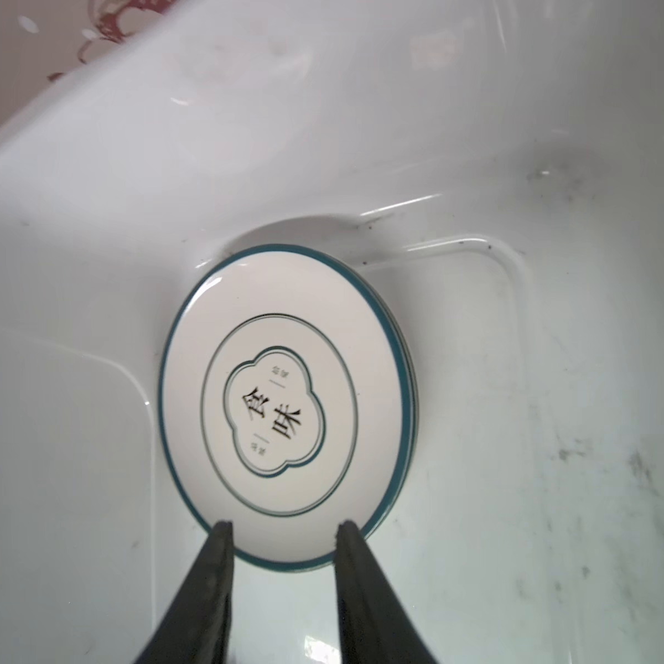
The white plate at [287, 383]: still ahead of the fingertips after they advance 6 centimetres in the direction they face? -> yes
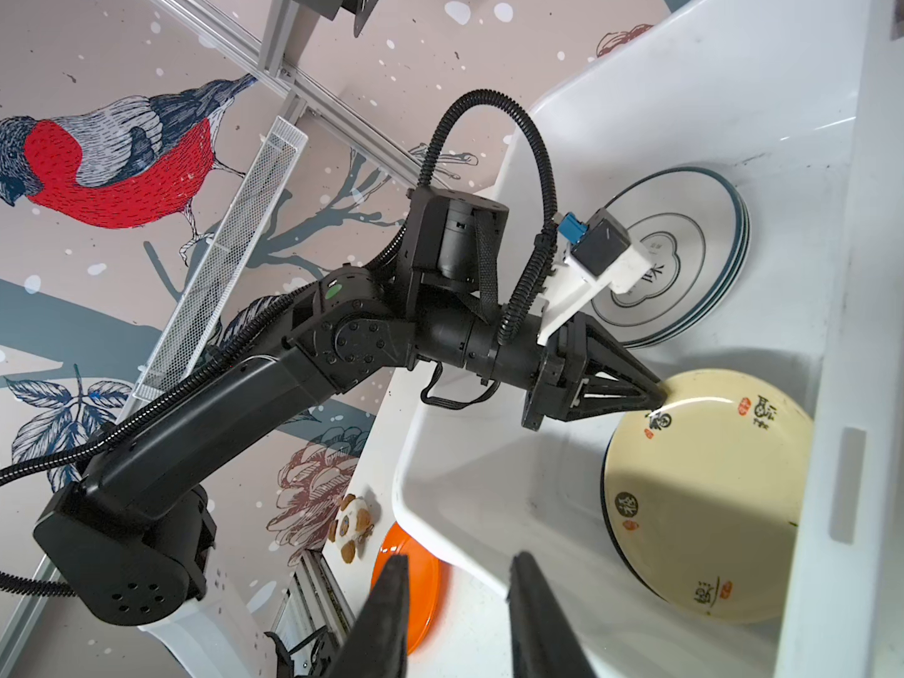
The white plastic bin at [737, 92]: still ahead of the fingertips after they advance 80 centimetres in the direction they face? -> no
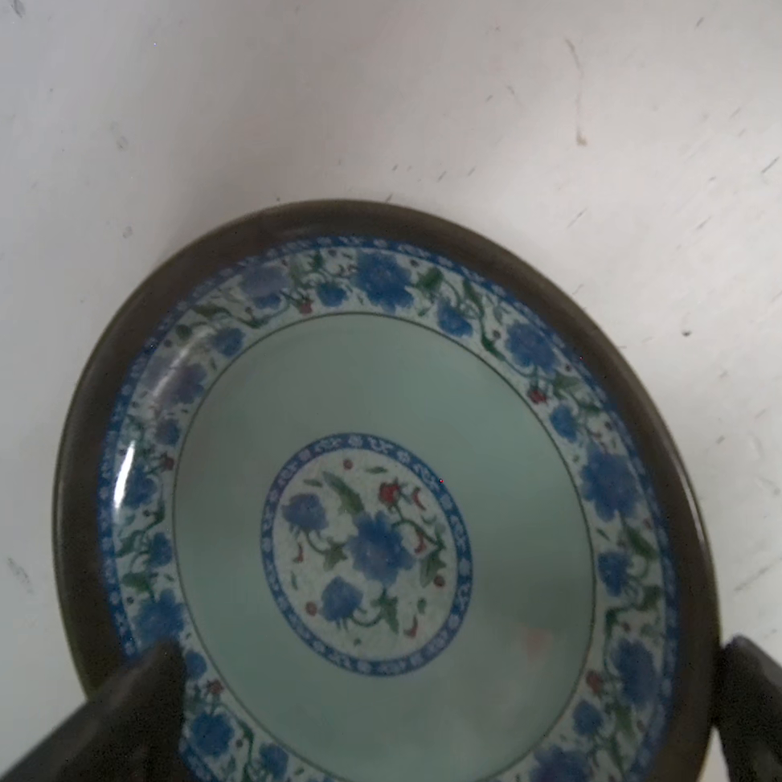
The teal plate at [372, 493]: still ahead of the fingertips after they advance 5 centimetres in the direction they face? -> no
